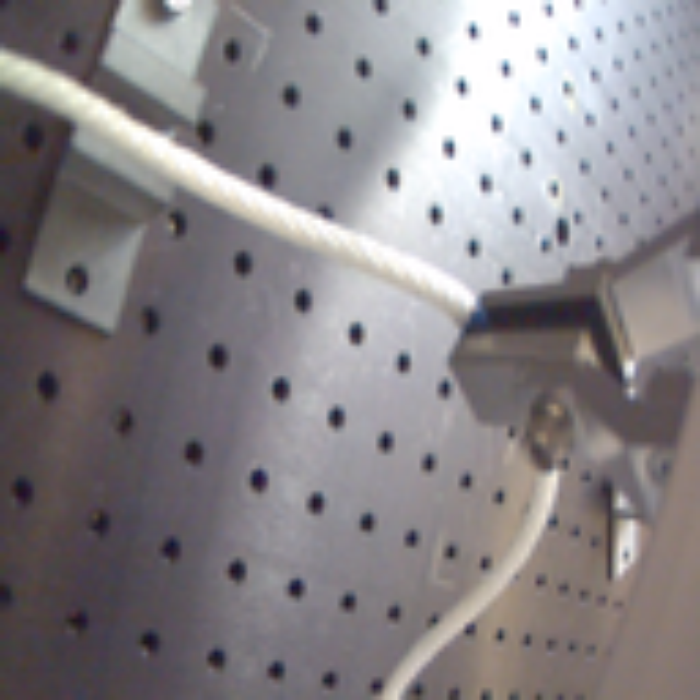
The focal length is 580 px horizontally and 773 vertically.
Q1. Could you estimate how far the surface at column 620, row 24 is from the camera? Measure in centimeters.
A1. About 34.6 cm.

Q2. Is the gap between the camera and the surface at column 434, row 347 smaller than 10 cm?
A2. Nope.

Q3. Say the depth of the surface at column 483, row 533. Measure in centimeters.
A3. About 26.2 cm.

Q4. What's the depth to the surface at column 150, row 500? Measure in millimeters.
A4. About 170 mm.

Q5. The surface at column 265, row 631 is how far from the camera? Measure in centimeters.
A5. About 19.5 cm.

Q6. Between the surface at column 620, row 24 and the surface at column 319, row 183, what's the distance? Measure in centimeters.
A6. About 27.4 cm.

